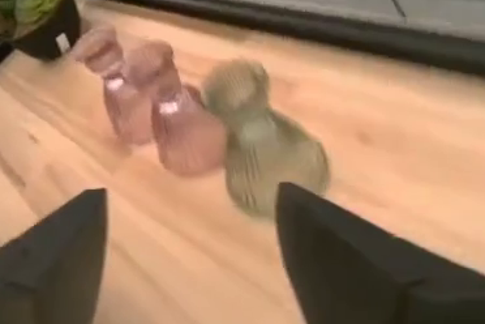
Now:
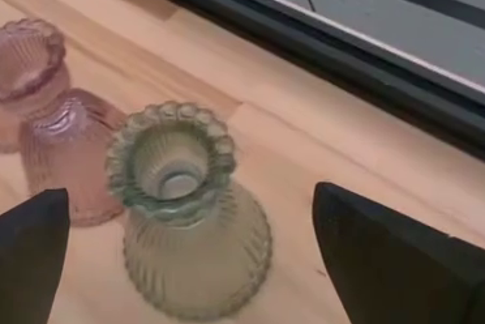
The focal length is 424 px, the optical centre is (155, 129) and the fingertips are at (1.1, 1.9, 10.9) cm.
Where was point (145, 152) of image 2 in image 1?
[221, 92]
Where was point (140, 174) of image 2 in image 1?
[221, 107]
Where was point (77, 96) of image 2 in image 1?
[184, 87]
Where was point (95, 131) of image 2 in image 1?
[197, 109]
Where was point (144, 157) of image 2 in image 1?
[221, 95]
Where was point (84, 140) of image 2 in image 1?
[190, 114]
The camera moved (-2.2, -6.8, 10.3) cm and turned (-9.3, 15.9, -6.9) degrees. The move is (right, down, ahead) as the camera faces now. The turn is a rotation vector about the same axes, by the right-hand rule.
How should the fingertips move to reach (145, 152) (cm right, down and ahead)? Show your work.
Match in image 1: (221, 92)
Lens distortion: small
Corrected for the turn = (221, 92) rotated by (9.3, -15.9, 6.9) degrees = (111, 22)
Parallax in y = 22 - 152 = -130 px
Pixels from centre = 22 - 129 = -107 px
Depth = (focal length × move down - pixels from centre × move ahead) / parallax = (424 × (-6.8) - (-107) × 10.3) / (-130) = (-2883.2 - (-1102.1)) / (-130) = -1781.1 / (-130) = 13.7 cm
Right of the camera = (x - centre x) × depth / focal length = (145 - 155) × 13.7 / 424 = -0.3 cm
Down from the camera = (y - centre y) × depth / focal length = (152 - 129) × 13.7 / 424 = 0.7 cm
From the fingertips = (right, down, depth) - fingertips = (-0.3, 0.7, 13.7) - (1.1, 1.9, 10.9) = (-1.4, -1.2, 2.8) cm
Is that point where the fingertips would close? no
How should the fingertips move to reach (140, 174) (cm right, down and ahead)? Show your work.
Match in image 1: (221, 107)
Lens distortion: small
Corrected for the turn = (221, 107) rotated by (9.3, -15.9, 6.9) degrees = (109, 38)
Parallax in y = 38 - 174 = -136 px
Pixels from centre = 38 - 129 = -91 px
Depth = (focal length × move down - pixels from centre × move ahead) / parallax = (424 × (-6.8) - (-91) × 10.3) / (-136) = (-2883.2 - (-937.3)) / (-136) = -1945.9 / (-136) = 14.3 cm
Right of the camera = (x - centre x) × depth / focal length = (140 - 155) × 14.3 / 424 = -0.5 cm
Down from the camera = (y - centre y) × depth / focal length = (174 - 129) × 14.3 / 424 = 1.5 cm
From the fingertips = (right, down, depth) - fingertips = (-0.5, 1.5, 14.3) - (1.1, 1.9, 10.9) = (-1.6, -0.4, 3.4) cm
Is that point where the fingertips would close? no
